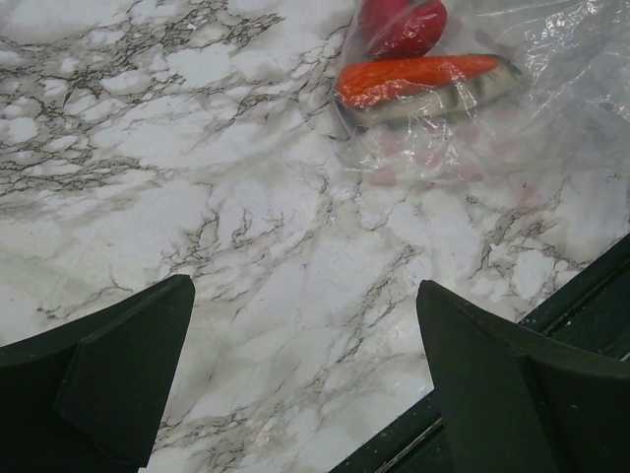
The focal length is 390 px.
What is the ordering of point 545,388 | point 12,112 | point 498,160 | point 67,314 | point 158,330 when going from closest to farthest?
point 545,388
point 158,330
point 67,314
point 12,112
point 498,160

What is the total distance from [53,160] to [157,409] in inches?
10.85

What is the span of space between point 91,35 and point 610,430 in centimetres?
42.6

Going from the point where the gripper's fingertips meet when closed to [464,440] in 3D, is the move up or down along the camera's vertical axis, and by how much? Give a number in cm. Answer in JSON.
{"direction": "down", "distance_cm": 3.5}

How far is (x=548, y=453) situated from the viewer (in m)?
0.067

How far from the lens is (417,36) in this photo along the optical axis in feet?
1.152

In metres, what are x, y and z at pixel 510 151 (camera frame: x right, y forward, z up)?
(0.207, 0.412, 0.097)

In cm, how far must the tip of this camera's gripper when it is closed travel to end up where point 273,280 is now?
17.9

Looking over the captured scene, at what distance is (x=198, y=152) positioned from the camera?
0.335 meters

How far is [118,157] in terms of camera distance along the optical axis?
0.318 meters

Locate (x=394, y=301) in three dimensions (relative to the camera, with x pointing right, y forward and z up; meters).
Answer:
(0.068, 0.344, -0.053)

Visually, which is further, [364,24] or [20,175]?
[364,24]

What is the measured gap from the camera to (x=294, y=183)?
0.348m

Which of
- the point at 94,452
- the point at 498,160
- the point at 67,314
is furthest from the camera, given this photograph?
the point at 498,160

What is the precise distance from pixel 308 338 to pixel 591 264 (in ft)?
1.031

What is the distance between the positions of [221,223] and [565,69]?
44.5 centimetres

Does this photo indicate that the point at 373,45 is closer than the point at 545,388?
No

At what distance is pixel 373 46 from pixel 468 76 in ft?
0.306

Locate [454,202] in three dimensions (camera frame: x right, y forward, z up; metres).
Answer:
(0.135, 0.382, 0.038)

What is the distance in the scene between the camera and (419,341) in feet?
1.121

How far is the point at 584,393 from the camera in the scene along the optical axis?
0.182 ft

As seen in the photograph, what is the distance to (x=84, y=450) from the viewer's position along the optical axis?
8.1 cm

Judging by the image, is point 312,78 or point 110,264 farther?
point 312,78

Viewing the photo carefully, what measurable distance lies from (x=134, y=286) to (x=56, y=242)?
0.067 m

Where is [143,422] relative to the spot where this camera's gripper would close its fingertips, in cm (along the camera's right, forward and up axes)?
(-4.3, -4.1, -3.2)

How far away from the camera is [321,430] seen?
1.006 feet

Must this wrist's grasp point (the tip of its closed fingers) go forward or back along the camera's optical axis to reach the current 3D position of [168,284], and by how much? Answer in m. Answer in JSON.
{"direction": "back", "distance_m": 0.018}
